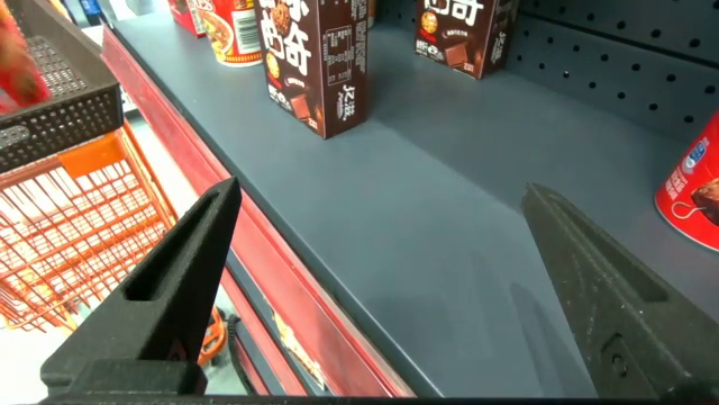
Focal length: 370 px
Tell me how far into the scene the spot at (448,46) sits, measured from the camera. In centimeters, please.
39.2 cm.

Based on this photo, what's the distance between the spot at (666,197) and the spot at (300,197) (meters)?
0.247 m.

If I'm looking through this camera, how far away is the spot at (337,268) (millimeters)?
224 mm.

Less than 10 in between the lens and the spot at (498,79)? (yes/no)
No.

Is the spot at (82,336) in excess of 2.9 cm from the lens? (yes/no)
Yes.

